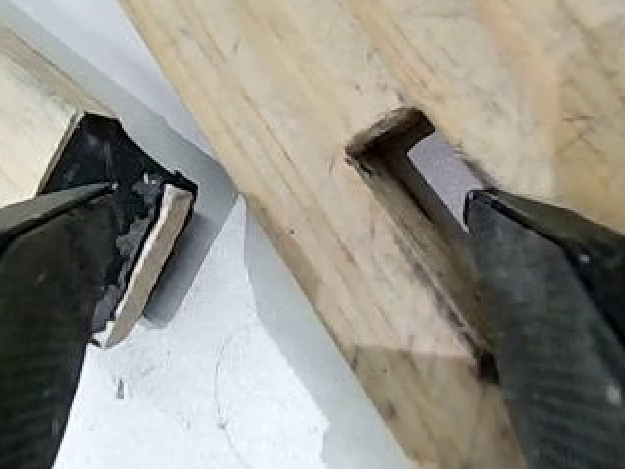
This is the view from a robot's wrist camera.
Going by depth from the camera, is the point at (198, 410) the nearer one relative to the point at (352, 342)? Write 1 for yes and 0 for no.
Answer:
0
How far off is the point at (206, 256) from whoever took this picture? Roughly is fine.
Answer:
129 mm
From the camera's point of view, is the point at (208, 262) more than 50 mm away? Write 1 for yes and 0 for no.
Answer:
1
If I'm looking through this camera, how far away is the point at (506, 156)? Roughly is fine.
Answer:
95 mm
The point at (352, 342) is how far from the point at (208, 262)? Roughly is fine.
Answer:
43 mm
